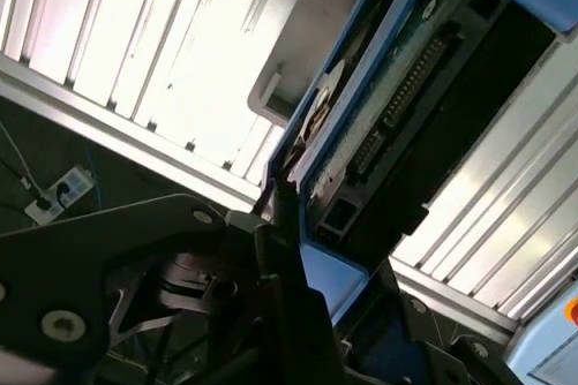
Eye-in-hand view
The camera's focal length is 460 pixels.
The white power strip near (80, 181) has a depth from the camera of 131 cm.
